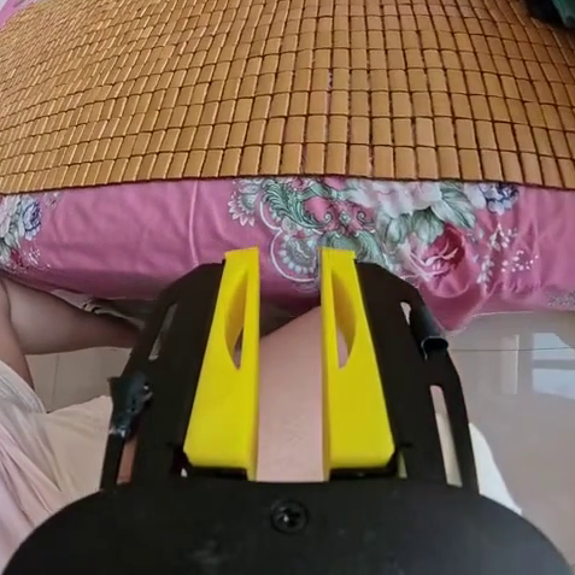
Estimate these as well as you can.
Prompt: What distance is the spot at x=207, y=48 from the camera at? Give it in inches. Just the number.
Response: 20.2

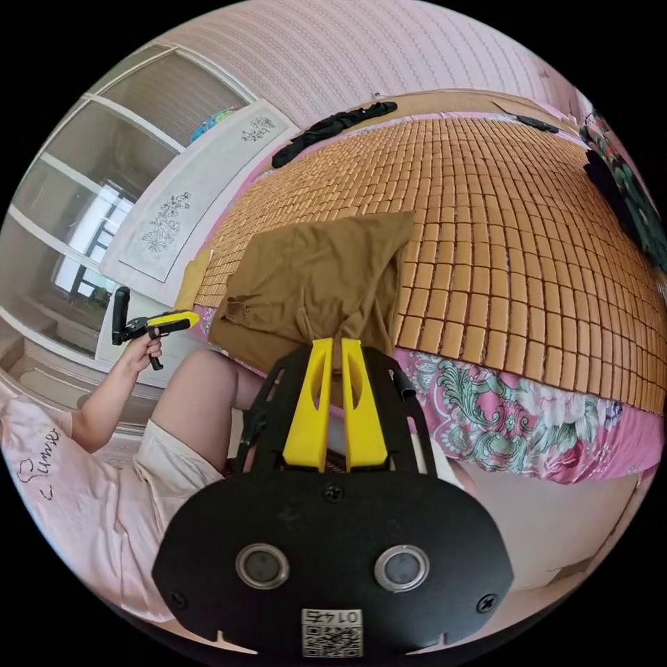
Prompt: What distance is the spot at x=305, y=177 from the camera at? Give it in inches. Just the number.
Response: 24.8

